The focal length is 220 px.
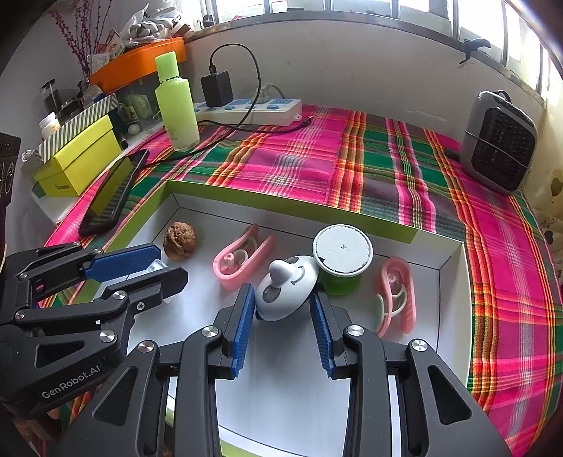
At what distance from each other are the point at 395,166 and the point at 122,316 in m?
0.280

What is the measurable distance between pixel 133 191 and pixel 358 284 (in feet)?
0.909

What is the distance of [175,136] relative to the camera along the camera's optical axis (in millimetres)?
263

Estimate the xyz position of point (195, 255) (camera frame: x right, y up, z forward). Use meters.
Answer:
(-0.065, -0.015, 0.159)

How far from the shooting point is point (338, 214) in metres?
0.132

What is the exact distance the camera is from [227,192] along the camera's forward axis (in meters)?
0.155

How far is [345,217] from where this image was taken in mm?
132

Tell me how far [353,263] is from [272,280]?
0.142 ft

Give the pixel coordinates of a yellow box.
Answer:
(81, 158)

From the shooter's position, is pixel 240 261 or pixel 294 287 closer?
pixel 294 287

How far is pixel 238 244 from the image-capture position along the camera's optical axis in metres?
0.142

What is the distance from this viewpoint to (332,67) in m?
0.348

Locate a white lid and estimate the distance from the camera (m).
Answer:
(342,258), 0.111 m

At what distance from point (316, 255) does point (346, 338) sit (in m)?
0.051

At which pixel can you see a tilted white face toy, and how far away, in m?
(287,288), 0.104 m

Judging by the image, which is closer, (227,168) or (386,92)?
(227,168)

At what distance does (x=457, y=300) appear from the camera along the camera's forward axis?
0.094 metres

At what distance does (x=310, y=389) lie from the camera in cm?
9.7

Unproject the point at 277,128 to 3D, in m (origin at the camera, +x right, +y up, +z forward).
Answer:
(-0.004, 0.163, 0.299)

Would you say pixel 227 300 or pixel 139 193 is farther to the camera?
pixel 139 193
